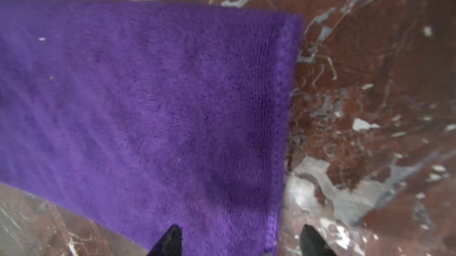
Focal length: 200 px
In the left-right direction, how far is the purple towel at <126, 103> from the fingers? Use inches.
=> left: 2.4
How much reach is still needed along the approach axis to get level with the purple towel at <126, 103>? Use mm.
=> 41
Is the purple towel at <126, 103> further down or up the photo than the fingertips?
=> up
